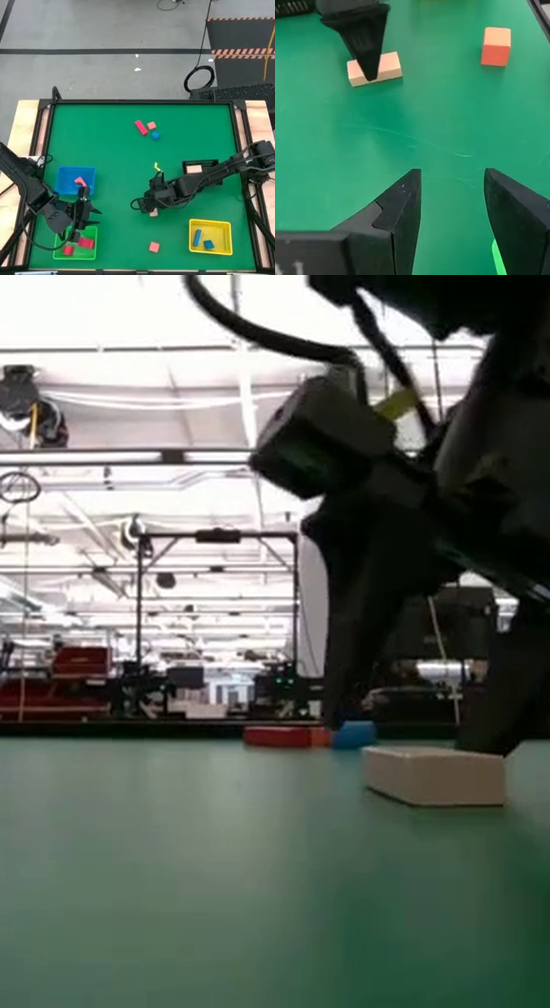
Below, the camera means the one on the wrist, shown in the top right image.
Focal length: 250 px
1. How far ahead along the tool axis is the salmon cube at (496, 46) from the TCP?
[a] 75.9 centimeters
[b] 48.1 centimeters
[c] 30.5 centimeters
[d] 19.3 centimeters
[d]
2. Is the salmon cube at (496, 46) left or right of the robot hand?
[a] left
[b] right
[b]
